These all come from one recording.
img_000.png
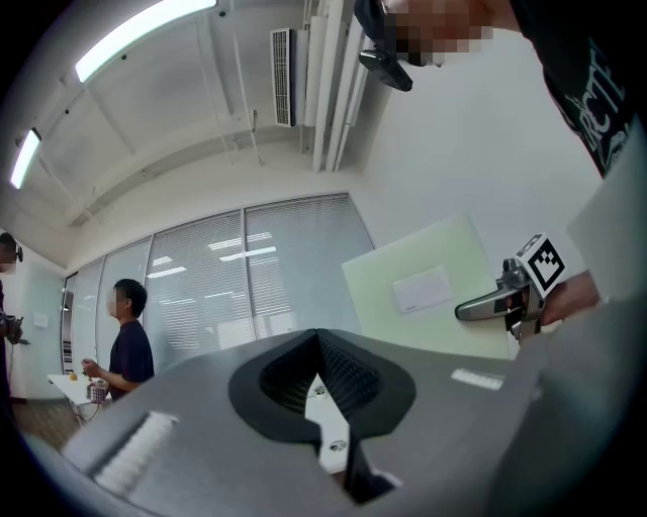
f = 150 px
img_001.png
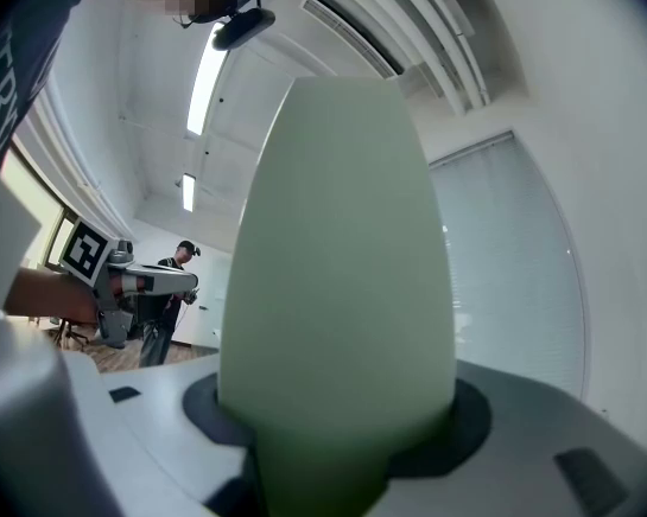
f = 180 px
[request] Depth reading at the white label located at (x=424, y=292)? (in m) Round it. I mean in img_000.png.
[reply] 0.24m
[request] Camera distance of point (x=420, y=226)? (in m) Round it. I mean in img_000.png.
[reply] 1.16m
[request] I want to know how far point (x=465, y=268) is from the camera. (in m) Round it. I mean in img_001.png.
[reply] 0.80m
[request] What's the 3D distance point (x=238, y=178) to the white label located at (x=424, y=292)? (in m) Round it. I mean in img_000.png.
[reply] 2.09m
